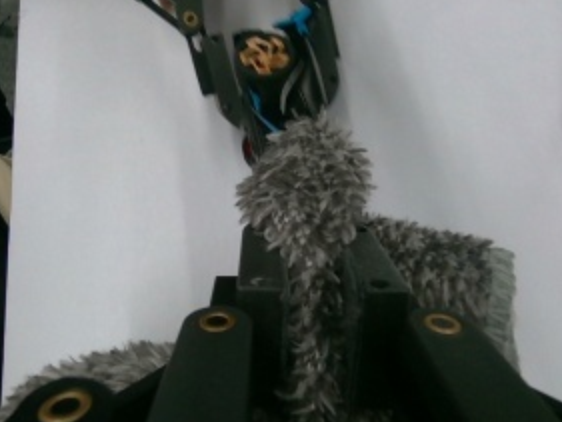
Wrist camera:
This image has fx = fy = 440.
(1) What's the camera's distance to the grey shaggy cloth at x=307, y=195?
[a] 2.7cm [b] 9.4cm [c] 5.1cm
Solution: b
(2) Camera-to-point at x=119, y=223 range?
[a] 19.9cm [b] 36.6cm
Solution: a
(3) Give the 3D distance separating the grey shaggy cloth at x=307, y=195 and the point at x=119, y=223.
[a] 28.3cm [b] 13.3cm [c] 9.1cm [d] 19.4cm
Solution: b
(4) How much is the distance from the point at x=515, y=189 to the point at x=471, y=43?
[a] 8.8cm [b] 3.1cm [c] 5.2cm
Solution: a
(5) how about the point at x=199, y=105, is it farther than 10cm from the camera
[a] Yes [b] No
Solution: a
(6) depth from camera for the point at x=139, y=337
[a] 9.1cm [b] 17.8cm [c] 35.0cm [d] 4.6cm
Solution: b
